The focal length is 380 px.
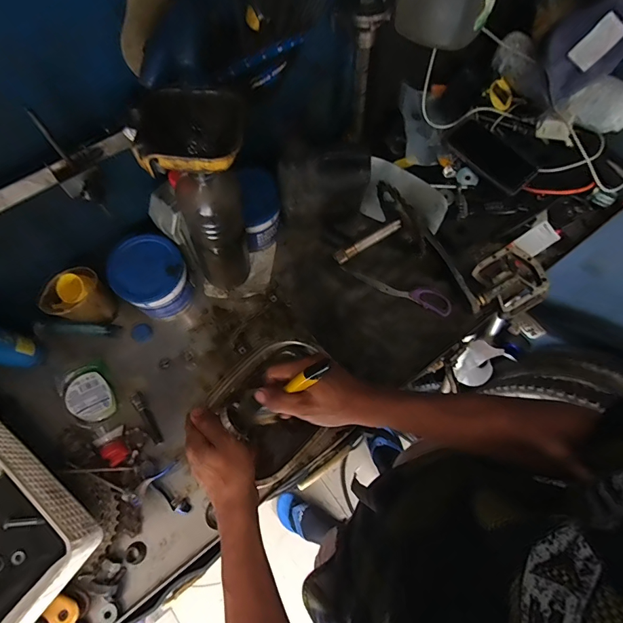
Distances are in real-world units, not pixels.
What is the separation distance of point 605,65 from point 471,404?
63.5 cm

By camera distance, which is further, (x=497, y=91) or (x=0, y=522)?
(x=497, y=91)

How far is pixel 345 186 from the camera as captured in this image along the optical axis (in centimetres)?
55.2

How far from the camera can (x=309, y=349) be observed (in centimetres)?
59.2

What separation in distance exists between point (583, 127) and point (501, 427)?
0.59 metres

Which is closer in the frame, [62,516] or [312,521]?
[62,516]

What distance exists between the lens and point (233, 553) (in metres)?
0.37

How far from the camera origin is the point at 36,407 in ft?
1.91

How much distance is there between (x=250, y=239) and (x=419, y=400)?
362 millimetres

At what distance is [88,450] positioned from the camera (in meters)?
0.56

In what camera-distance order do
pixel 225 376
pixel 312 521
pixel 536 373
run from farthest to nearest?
pixel 312 521
pixel 536 373
pixel 225 376

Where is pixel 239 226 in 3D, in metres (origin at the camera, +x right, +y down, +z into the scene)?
(-0.094, -0.110, 0.493)

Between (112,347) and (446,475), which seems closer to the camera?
(446,475)

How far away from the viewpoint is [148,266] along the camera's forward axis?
0.54m

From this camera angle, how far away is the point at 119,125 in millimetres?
416

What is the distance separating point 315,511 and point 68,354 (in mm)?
985

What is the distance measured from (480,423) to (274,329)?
0.34 meters

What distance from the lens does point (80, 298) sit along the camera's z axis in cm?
52.6

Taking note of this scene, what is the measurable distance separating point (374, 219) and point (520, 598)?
0.58m

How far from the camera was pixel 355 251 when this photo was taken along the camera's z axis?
0.60 metres

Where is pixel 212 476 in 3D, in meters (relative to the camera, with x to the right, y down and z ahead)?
(-0.105, 0.174, 0.402)

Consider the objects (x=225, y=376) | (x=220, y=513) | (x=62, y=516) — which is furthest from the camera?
(x=225, y=376)

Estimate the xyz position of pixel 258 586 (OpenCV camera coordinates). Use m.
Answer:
(-0.051, 0.262, 0.363)
